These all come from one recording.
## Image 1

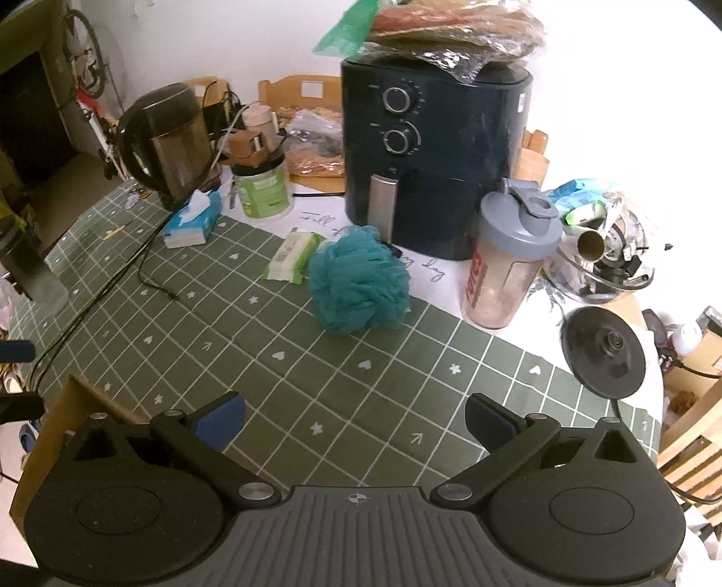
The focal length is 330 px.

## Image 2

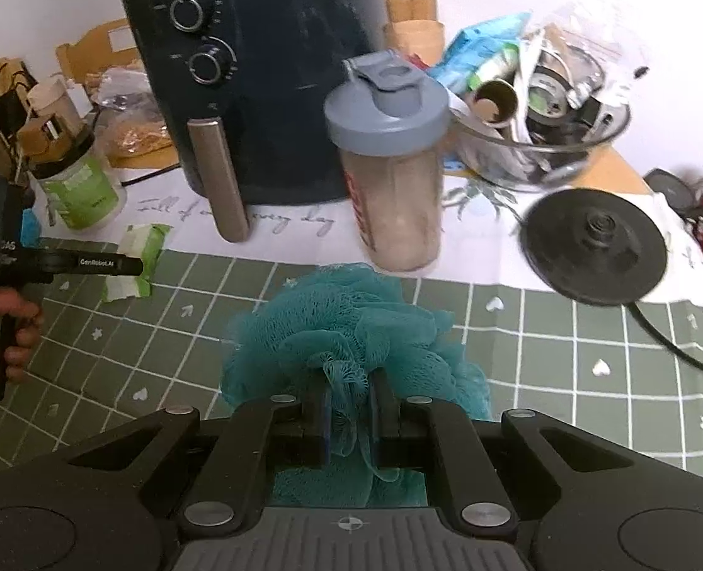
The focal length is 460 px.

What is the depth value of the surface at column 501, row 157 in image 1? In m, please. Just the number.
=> 0.364
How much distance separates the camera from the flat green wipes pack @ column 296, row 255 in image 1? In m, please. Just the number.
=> 0.495
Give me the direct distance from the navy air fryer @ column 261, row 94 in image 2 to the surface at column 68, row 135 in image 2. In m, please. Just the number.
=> 0.278
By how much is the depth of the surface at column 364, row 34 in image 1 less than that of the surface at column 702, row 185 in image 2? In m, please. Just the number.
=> 0.416
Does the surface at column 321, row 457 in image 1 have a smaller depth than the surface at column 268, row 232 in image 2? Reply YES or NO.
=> YES
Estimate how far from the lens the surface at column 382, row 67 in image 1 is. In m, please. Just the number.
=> 0.314
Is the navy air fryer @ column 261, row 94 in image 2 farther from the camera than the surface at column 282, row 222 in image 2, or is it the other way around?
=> surface at column 282, row 222 in image 2
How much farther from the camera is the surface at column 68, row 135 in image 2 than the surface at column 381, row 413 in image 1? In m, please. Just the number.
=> 0.114
